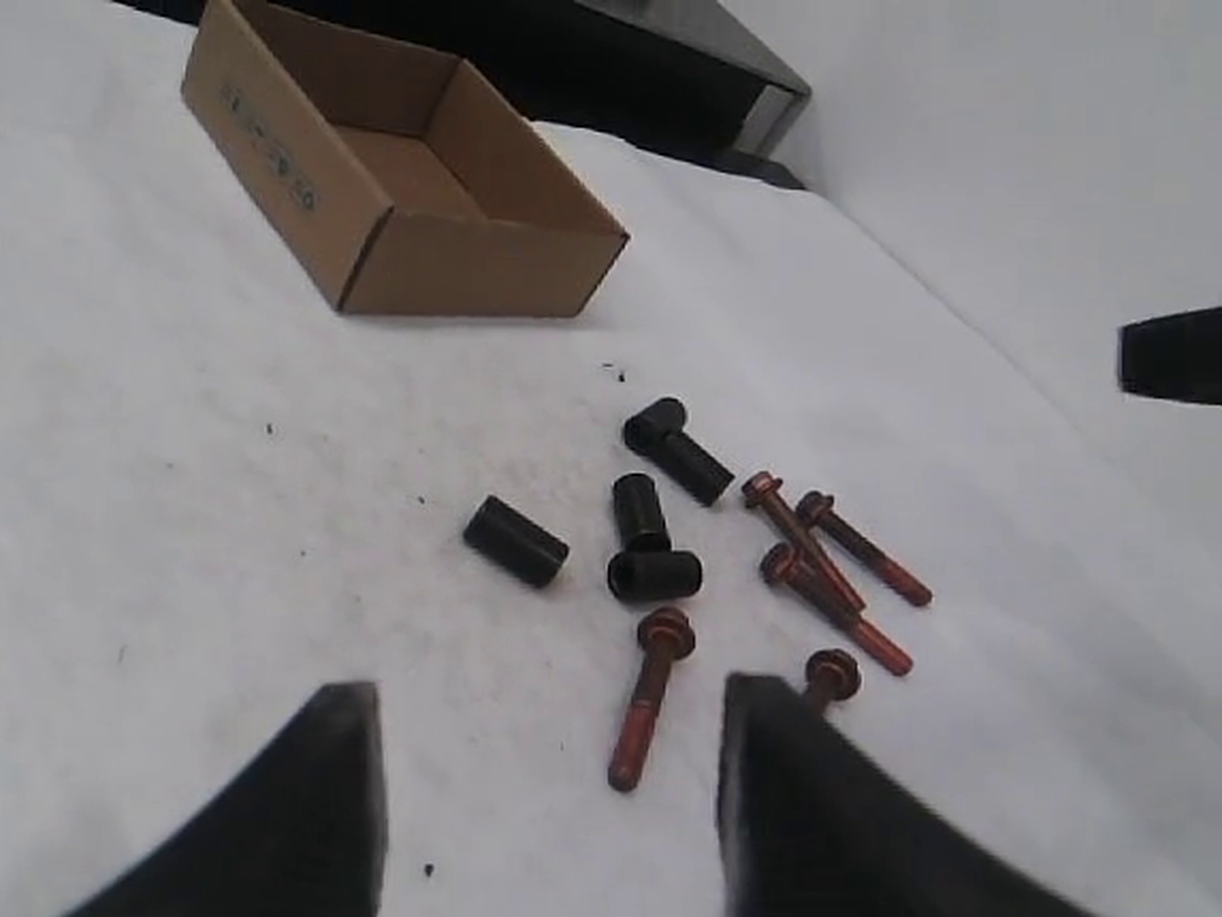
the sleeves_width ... 1.8 cm
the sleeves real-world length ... 3.3 cm
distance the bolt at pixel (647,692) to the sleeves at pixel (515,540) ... 6.4 cm
